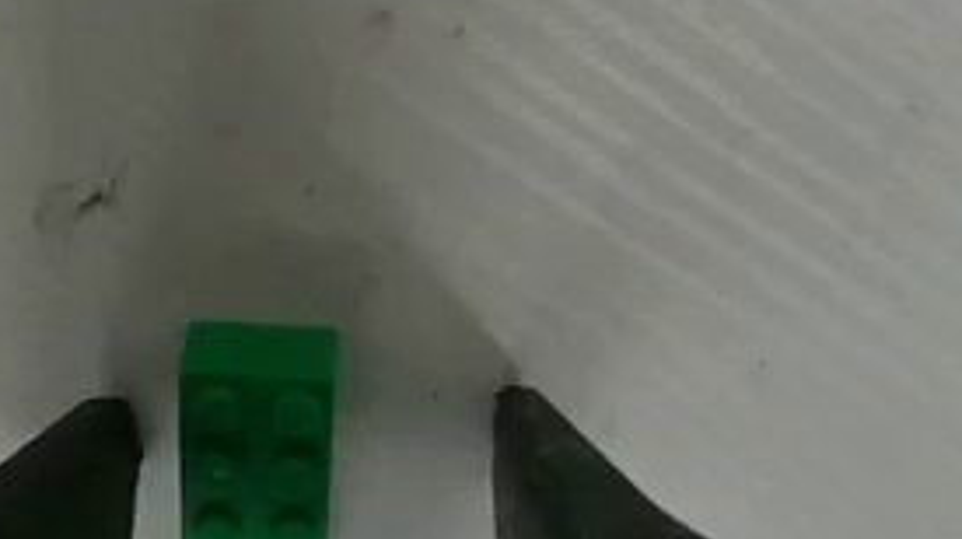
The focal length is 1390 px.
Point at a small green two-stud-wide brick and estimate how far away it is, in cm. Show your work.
Pixel: (257, 376)
Endpoints: (182, 465), (326, 471)
Apparent size = √((326 − 182)² + (471 − 465)²) = 144 px
Actual size ≈ 1.5 cm
Depth = focal length × actual size / apparent size = 1390 × 1.5 / 144 = 14.5 cm
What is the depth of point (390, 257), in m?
0.142
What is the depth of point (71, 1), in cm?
12.9
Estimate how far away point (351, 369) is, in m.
0.148
